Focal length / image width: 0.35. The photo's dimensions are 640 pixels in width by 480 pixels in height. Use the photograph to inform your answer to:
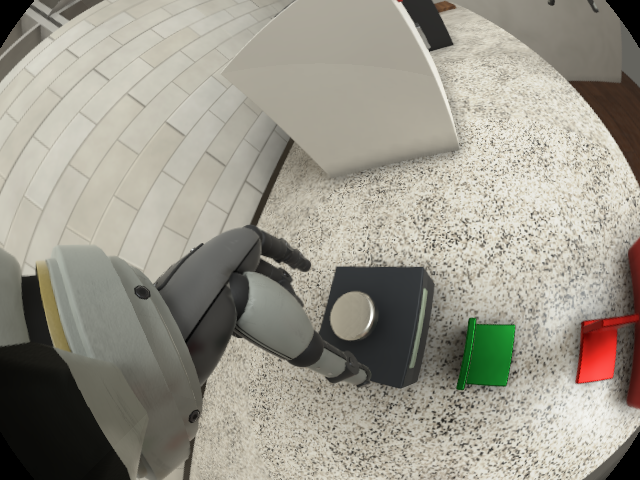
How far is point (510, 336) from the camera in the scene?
0.508ft

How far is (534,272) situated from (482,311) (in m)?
0.078

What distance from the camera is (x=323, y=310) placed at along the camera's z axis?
332 mm

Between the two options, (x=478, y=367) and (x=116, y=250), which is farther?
(x=116, y=250)

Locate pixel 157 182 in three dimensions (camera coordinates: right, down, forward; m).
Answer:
(-0.366, -0.130, 0.403)

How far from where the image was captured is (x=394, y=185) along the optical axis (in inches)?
14.00

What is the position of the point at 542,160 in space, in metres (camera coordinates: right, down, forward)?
(0.319, -0.114, 0.194)

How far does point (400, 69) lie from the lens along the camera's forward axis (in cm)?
21.5

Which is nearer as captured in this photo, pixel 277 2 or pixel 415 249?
pixel 415 249

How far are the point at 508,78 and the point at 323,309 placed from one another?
2.004ft

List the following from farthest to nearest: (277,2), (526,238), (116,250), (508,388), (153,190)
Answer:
(277,2) > (153,190) > (116,250) > (526,238) > (508,388)

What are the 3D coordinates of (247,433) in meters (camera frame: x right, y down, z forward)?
(-0.134, 0.358, 0.292)

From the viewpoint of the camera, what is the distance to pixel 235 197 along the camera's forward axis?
1.851ft

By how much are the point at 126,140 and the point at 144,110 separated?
9.1 centimetres

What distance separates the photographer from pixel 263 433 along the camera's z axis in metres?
0.275

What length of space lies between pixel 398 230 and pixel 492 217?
0.451ft

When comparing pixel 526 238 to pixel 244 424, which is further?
pixel 244 424

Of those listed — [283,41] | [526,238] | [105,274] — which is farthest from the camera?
[283,41]

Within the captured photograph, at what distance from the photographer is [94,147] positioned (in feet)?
0.903

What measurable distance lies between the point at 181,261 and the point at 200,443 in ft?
2.054

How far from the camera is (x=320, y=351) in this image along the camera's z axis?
0.087 m

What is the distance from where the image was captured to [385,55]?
203mm

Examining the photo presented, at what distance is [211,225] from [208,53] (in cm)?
55.0
